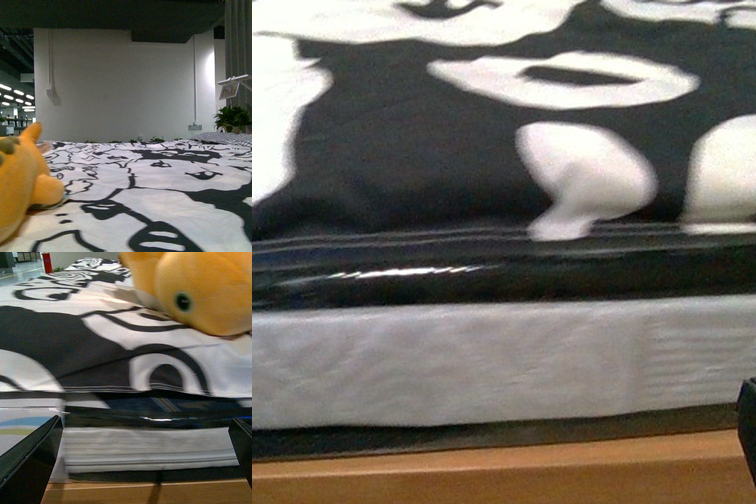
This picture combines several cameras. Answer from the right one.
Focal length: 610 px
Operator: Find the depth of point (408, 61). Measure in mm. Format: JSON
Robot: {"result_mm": 298}
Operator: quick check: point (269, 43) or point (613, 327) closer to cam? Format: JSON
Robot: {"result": "point (613, 327)"}
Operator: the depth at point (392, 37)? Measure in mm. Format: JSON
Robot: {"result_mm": 344}
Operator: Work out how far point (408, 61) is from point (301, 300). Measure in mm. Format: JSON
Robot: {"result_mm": 159}
